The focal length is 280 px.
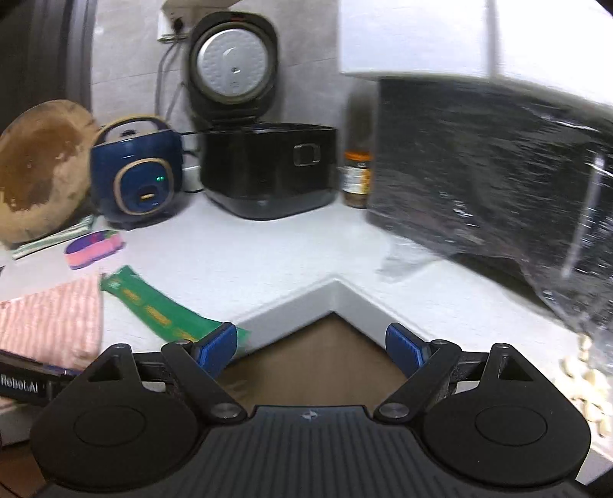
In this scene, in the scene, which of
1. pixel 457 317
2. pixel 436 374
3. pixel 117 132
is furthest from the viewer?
pixel 117 132

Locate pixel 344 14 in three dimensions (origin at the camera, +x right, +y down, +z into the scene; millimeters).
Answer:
(54, -394, 333)

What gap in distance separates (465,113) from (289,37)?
65.1 cm

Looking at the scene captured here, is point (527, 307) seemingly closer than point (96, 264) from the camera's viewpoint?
Yes

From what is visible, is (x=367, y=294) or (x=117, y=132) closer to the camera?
(x=367, y=294)

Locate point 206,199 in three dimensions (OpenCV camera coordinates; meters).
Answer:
(-0.255, -0.150, 0.661)

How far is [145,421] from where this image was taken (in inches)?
1.86

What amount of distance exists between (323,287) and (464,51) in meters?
0.351

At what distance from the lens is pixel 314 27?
58.0cm

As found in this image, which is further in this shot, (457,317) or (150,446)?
(457,317)

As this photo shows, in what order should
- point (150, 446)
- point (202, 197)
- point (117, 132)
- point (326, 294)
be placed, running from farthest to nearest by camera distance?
point (202, 197), point (117, 132), point (326, 294), point (150, 446)

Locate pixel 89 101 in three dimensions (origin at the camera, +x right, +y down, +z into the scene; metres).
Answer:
(-0.556, -0.399, 0.474)

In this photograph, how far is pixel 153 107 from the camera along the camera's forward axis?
0.590m

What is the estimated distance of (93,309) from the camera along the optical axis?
0.976 feet

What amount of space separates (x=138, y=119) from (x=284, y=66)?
18.52 inches

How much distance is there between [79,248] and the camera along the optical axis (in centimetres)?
37.9

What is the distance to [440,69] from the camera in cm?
27.0

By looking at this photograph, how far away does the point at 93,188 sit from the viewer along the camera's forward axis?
1.488 feet

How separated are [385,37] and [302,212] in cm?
36.9

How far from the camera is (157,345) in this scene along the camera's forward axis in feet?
0.895

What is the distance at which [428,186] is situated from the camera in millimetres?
383

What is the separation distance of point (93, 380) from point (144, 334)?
267 mm

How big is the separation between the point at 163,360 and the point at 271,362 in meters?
0.336
